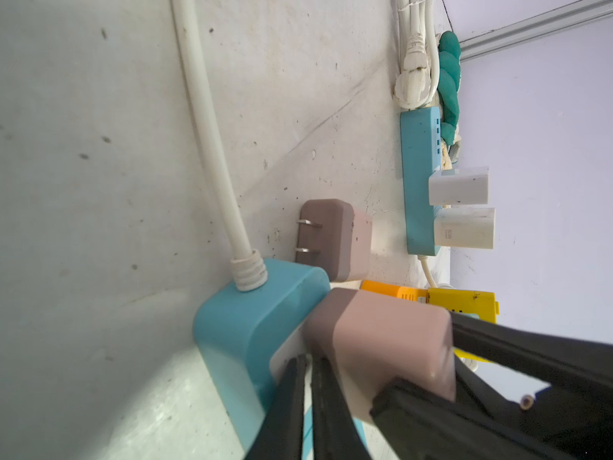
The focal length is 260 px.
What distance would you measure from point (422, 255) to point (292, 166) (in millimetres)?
243

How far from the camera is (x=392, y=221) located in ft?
0.91

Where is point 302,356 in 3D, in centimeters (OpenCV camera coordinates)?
(-0.1, 4.3, 9.5)

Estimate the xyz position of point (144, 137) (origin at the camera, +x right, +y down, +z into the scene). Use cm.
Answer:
(-5.2, -2.8, 8.3)

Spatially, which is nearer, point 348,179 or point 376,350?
point 376,350

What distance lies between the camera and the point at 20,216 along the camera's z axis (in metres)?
0.06

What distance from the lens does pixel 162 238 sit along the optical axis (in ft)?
0.29

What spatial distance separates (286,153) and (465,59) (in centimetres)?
66.4

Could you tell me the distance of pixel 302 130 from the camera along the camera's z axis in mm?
146

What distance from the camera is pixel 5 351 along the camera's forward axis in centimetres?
6.3

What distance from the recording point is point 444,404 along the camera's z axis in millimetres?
71

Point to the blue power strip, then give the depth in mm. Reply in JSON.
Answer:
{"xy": [250, 319], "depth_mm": 87}

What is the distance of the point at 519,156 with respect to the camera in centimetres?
54.2

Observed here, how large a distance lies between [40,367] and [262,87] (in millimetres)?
120

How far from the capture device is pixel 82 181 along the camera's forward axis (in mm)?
72

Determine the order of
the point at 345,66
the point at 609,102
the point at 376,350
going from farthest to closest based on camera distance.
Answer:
the point at 609,102, the point at 345,66, the point at 376,350

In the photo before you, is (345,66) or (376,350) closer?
(376,350)

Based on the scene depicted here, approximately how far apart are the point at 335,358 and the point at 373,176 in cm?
17.2
